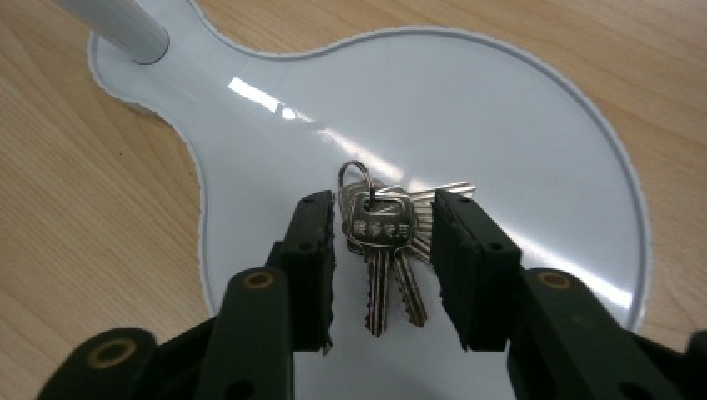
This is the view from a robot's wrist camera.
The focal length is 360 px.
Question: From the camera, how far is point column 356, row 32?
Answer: approximately 16.6 centimetres

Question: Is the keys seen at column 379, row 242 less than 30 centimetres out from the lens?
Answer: yes

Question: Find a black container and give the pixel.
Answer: I can't answer that: there isn't a black container in the photo.

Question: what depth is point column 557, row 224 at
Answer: approximately 13.4 centimetres

